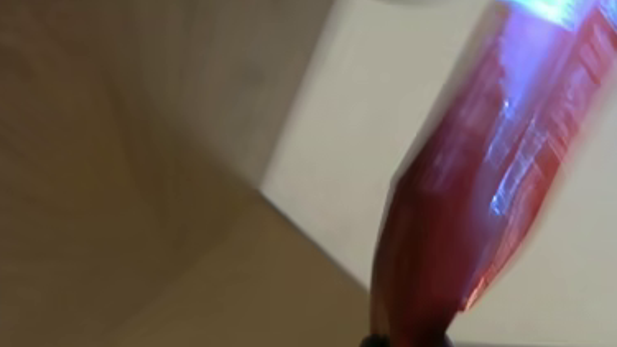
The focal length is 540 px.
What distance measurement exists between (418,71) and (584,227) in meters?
0.15

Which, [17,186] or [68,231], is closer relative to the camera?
[17,186]

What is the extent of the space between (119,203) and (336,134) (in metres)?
0.21

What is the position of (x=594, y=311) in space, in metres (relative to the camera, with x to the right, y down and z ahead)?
(0.219, 0.106, 0.382)

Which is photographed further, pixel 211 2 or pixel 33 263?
pixel 33 263

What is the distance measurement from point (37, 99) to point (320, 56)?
0.27m

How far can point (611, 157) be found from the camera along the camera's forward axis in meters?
0.26

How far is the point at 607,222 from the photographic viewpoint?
0.993 feet

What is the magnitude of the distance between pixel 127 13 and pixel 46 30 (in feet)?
0.10

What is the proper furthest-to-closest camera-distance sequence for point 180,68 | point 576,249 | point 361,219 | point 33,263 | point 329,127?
1. point 361,219
2. point 329,127
3. point 576,249
4. point 33,263
5. point 180,68

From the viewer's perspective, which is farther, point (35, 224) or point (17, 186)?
point (35, 224)

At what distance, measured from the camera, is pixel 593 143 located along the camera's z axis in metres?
0.27

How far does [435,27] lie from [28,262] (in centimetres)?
24.2

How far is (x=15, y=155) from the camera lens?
0.616 feet

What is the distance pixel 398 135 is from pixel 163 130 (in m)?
0.18

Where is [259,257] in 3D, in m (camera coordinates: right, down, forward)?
(-0.062, 0.112, 0.730)

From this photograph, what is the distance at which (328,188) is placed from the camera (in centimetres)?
59.5

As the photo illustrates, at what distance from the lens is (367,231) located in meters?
0.61

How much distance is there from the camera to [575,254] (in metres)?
0.34

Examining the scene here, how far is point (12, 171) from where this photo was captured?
197 millimetres

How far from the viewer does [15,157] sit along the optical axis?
189 mm

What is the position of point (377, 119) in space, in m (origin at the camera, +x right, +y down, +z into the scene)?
(0.056, -0.043, 0.415)

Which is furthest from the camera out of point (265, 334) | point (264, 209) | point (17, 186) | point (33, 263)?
point (264, 209)
